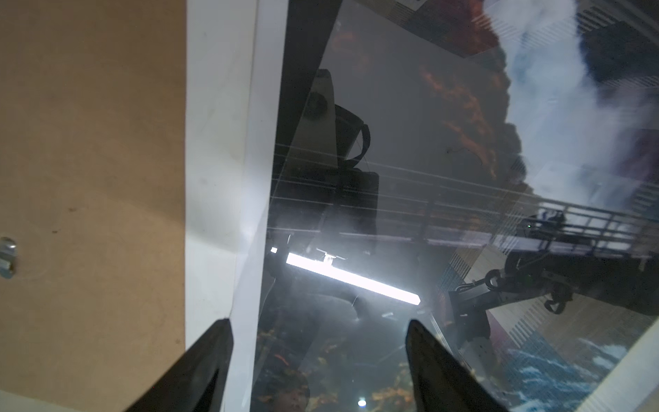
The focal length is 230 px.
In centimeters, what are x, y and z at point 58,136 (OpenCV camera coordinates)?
(-11.8, -2.8, 9.4)

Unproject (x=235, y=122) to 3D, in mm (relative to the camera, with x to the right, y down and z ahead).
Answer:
(-40, -33, 96)

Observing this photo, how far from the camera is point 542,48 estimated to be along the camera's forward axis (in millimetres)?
94

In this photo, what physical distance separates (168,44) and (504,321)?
214 mm

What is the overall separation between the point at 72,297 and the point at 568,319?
0.941 feet

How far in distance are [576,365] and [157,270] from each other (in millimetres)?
266

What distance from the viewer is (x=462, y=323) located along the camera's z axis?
0.476 feet

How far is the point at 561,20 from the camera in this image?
0.301ft

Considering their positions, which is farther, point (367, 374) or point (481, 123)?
point (367, 374)

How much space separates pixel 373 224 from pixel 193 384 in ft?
0.29

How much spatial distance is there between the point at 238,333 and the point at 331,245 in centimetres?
7.7

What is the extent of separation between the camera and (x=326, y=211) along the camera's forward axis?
11.3 cm

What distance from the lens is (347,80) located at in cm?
9.4

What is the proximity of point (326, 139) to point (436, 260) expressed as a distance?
0.08 metres

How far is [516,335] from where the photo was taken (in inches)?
5.96

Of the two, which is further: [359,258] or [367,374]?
[367,374]

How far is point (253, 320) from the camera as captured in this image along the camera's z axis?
0.14m

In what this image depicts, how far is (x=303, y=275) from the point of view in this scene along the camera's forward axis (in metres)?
0.13

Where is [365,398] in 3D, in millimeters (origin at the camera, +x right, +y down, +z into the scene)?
(24, 122, 164)

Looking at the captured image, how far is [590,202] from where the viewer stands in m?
0.12
